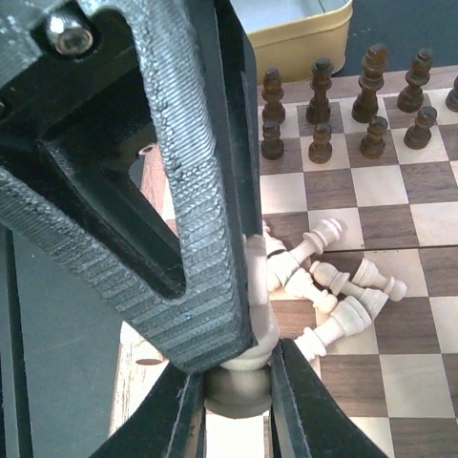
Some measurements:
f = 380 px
Does the board at (440,214) lie closer than 30 centimetres to the tips of the claw? Return a boolean.
Answer:
True
